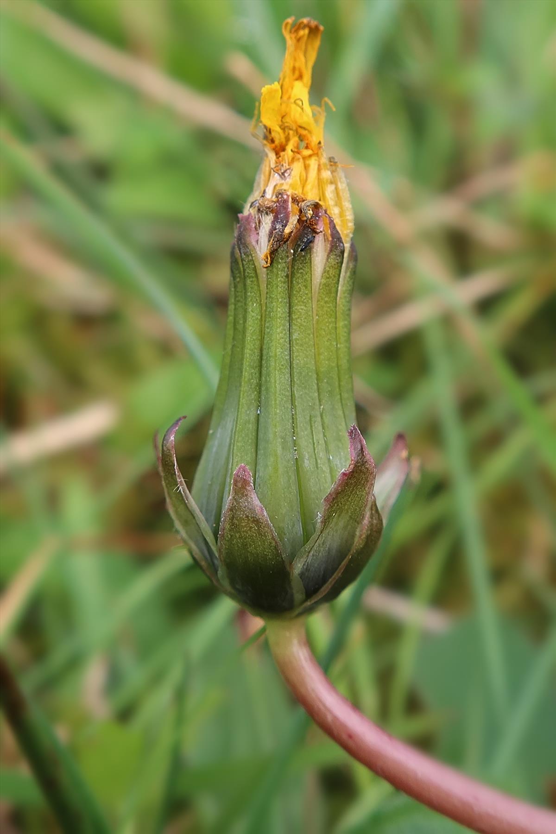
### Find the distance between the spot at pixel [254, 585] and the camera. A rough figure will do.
Estimated at 0.06 metres.

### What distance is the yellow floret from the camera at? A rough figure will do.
Roughly 0.06 metres from the viewpoint.

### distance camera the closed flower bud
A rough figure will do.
Around 0.06 metres.

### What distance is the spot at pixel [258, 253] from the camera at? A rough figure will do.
Around 0.06 metres.

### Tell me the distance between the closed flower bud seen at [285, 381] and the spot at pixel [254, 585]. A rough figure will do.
About 0.01 metres apart.

